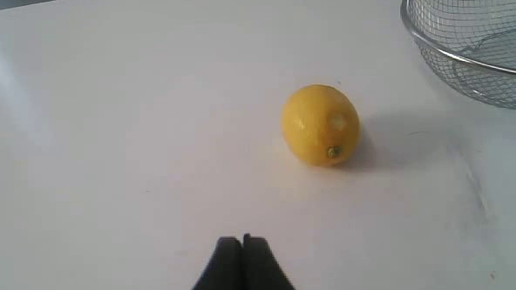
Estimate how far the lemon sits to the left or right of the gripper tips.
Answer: Right 0.055 m
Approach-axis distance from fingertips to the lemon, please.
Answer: 0.170 m
